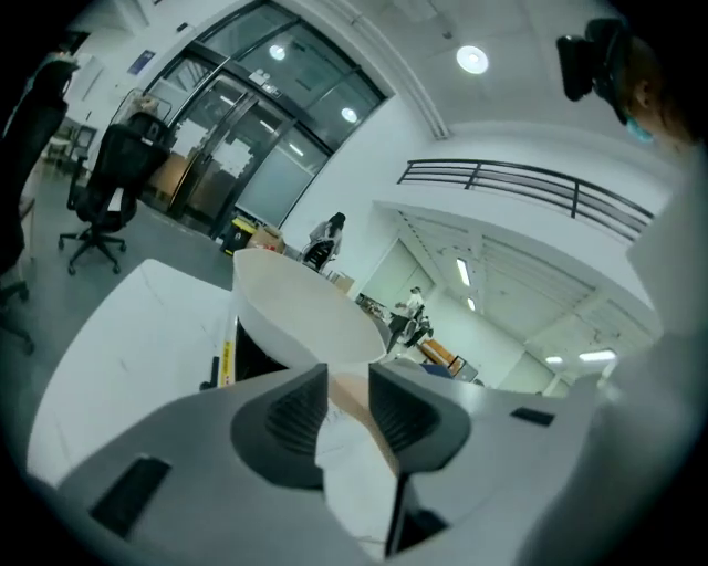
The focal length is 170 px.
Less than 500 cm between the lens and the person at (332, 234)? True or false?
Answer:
True.
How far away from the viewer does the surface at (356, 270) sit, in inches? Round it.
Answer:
Roughly 147 in.
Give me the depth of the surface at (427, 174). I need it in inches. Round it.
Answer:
Roughly 106 in.
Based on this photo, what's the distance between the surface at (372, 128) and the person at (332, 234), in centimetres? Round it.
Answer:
Roughly 241 cm.
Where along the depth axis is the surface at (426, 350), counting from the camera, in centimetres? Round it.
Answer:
Roughly 505 cm.
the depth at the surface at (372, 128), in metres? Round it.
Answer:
Roughly 2.46 m.
